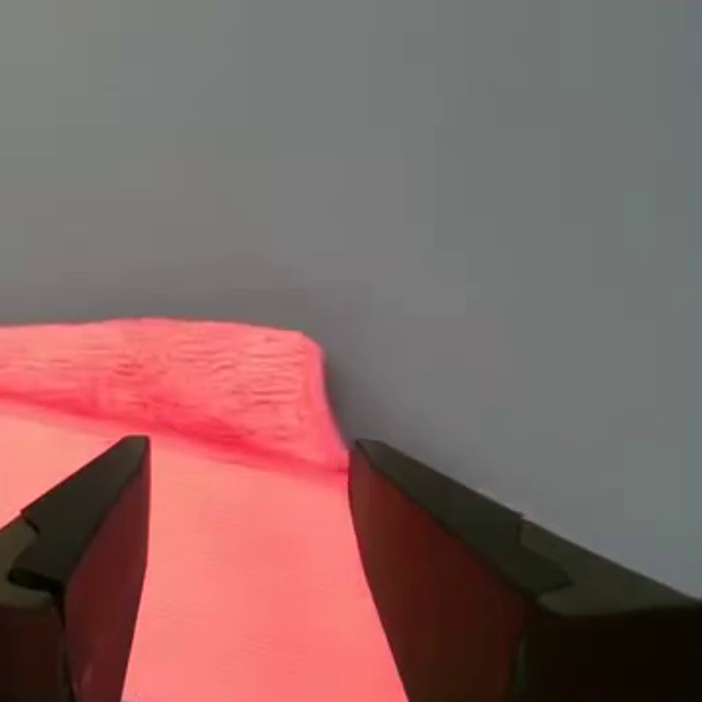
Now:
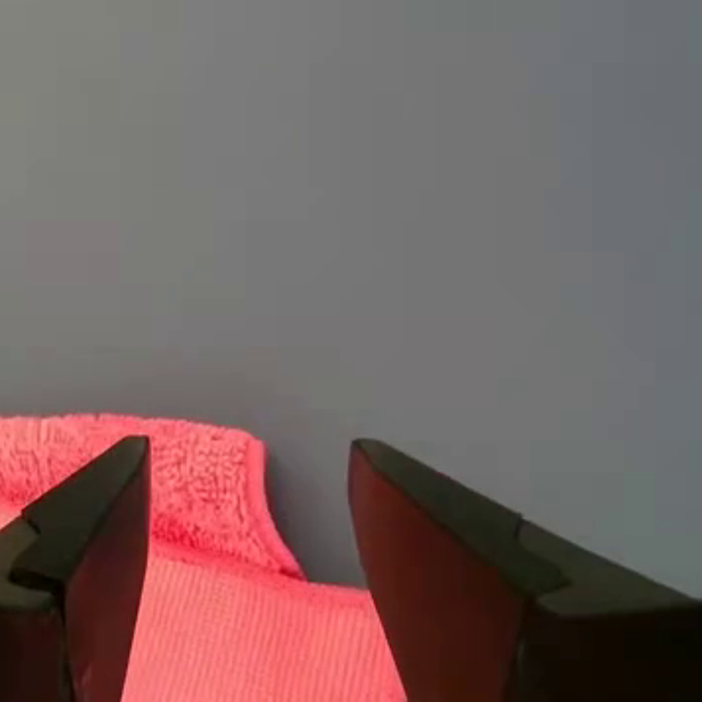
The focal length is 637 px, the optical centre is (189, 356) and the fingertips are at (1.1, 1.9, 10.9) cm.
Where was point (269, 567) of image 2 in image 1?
[327, 467]
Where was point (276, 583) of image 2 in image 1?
[333, 482]
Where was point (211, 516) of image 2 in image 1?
[267, 417]
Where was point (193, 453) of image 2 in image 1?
[247, 355]
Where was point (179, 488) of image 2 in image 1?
[233, 391]
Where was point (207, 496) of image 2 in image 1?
[263, 398]
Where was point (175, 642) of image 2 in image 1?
[219, 545]
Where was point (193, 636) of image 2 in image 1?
[239, 538]
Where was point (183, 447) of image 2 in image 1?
[237, 350]
